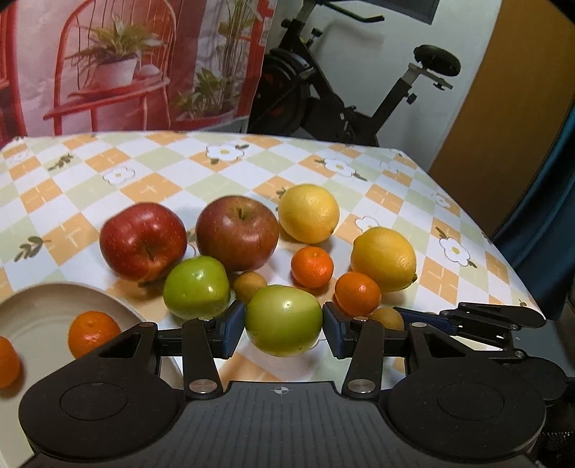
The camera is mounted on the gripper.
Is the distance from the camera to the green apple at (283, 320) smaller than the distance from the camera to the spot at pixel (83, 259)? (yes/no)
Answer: Yes.
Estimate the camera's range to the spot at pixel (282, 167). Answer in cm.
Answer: It's about 37.6 centimeters away.
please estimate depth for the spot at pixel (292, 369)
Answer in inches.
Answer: 7.1 inches.
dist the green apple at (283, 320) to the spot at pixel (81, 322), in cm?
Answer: Around 12.5 centimeters.
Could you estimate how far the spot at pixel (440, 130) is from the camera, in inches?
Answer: Depth: 43.7 inches.
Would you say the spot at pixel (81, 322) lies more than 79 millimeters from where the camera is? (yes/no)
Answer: Yes.
